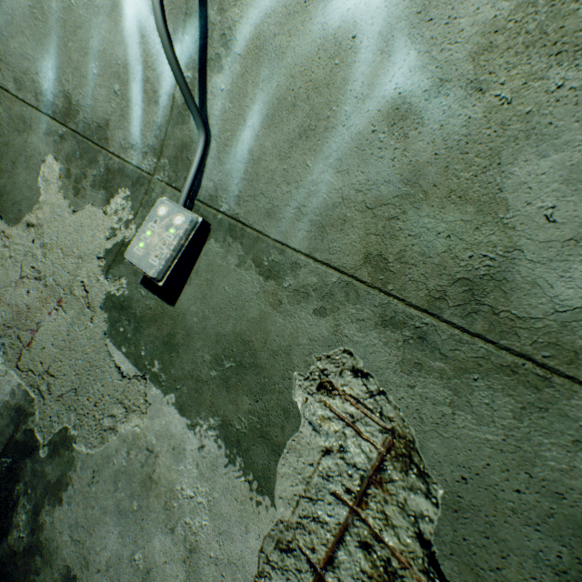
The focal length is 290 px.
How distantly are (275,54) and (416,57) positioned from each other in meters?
0.61

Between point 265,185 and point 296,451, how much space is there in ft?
3.78

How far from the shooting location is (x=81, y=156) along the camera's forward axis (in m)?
1.88

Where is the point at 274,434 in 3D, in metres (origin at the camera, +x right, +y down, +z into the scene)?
(-0.07, 0.58, 1.18)

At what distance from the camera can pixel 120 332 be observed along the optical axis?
172 centimetres

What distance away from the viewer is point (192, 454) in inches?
53.4

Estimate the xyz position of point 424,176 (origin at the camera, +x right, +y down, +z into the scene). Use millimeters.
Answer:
(440, -377, 961)

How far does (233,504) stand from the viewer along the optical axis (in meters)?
1.19

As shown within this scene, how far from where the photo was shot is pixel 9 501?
1759 mm

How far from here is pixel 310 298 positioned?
122 cm

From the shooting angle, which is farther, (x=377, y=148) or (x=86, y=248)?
(x=86, y=248)

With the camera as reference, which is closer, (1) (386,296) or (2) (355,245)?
(1) (386,296)

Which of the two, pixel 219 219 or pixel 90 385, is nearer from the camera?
pixel 219 219

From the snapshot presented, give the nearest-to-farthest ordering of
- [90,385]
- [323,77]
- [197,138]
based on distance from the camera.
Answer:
1. [323,77]
2. [197,138]
3. [90,385]

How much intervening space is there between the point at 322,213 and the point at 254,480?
1.13 m

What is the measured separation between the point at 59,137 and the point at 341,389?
232 centimetres

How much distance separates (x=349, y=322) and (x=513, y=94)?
0.82 meters

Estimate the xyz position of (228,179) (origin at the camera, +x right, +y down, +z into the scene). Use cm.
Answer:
(-32, -57, 149)

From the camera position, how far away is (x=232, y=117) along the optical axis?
1429mm

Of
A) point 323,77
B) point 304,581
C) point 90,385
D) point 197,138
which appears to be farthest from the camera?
point 90,385

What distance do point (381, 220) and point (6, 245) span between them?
95.5 inches

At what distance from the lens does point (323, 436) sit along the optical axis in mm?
1080

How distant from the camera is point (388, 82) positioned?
99cm
